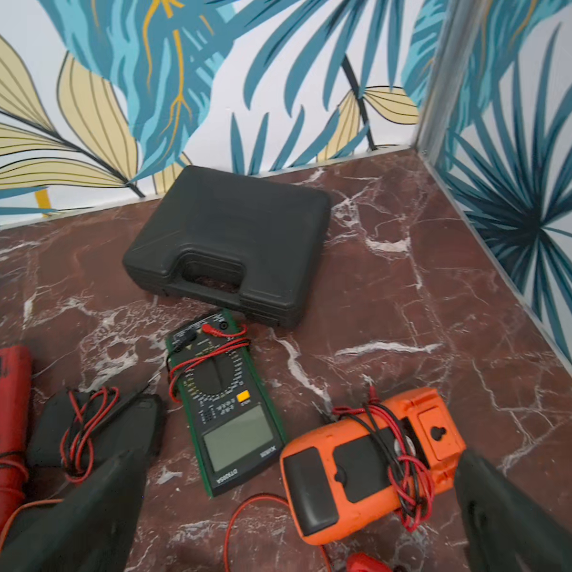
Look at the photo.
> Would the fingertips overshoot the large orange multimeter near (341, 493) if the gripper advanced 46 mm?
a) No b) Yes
a
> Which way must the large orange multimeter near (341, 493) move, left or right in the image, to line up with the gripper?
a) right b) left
b
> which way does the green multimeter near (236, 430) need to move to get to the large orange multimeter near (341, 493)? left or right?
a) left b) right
b
